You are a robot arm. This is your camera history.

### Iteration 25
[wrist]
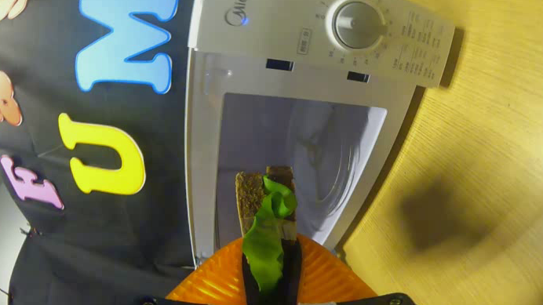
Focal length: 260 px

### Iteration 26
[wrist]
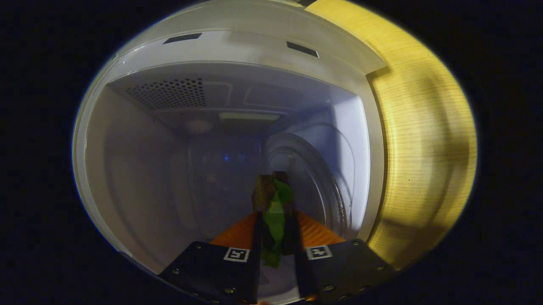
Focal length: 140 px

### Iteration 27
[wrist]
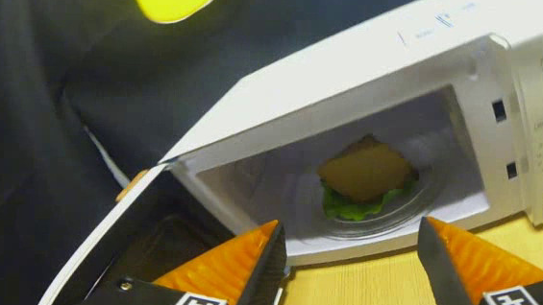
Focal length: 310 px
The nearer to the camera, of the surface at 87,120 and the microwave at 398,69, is the microwave at 398,69.
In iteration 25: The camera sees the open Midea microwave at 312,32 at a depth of 154 millimeters.
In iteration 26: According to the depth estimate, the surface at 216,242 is 77 millimeters from the camera.
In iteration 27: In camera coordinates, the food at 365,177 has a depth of 393 millimeters.
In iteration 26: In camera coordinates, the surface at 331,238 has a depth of 79 millimeters.
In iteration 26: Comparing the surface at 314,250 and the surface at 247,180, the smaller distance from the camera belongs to the surface at 314,250.
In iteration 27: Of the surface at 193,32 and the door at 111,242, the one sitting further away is the surface at 193,32.
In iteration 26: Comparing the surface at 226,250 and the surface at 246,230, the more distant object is the surface at 246,230.
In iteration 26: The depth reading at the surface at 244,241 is 82 millimeters.
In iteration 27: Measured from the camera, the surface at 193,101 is 823 millimeters away.
